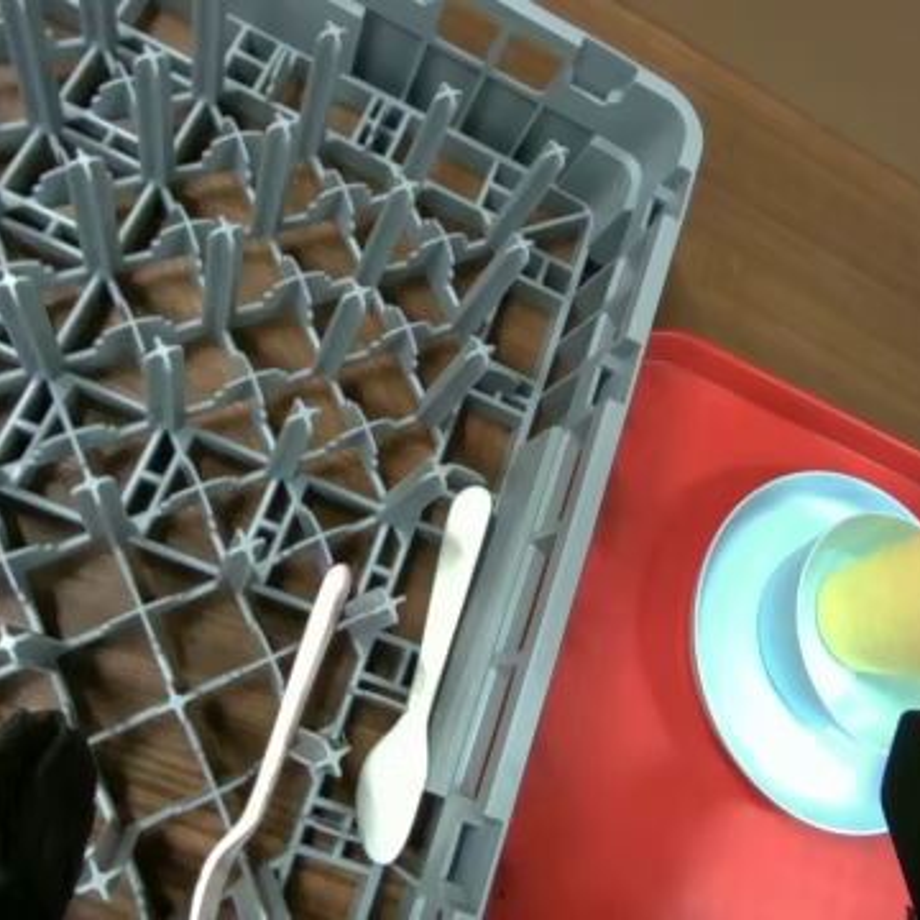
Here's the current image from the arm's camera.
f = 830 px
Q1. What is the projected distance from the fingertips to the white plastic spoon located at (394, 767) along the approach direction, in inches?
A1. Approx. 6.6 inches

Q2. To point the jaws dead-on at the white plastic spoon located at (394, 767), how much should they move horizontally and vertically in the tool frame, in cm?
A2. Left by 3.7 centimeters / down by 17.8 centimeters

